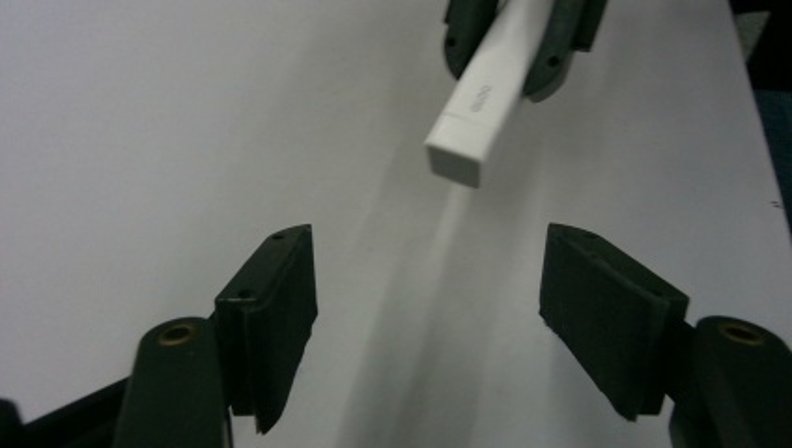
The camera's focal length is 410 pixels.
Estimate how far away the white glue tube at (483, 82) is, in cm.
12.6
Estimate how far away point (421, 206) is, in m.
0.166
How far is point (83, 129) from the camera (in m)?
0.211
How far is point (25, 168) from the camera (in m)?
0.199
